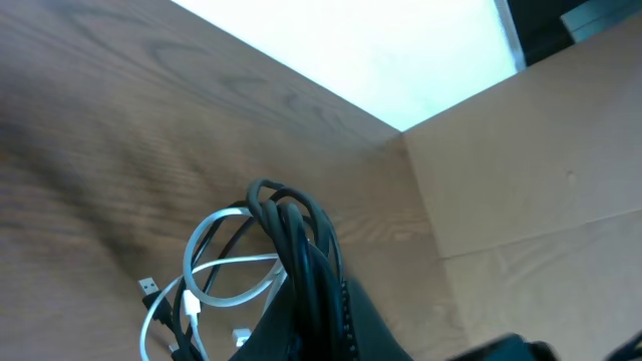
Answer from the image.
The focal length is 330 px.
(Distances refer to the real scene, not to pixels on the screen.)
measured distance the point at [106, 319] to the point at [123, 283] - 31 mm
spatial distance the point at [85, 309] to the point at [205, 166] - 190 mm
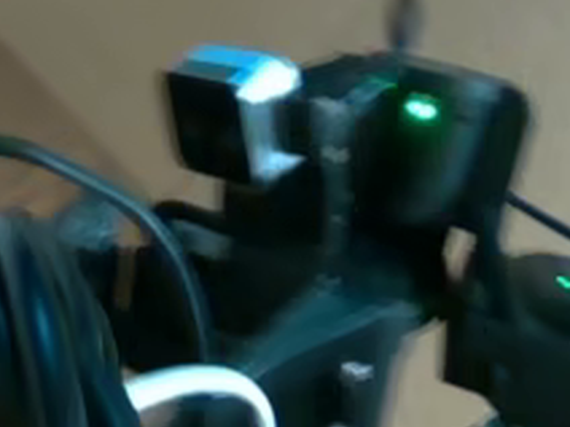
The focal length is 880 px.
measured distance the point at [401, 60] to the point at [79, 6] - 661 mm
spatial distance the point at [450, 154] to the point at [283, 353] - 133 mm
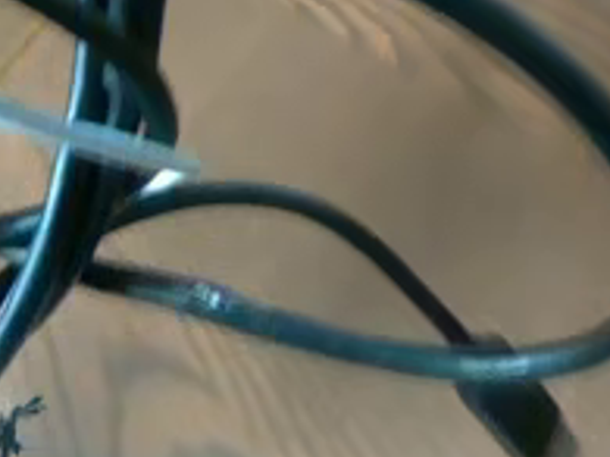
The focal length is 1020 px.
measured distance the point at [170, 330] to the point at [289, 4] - 235 mm
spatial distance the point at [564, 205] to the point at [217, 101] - 312 mm
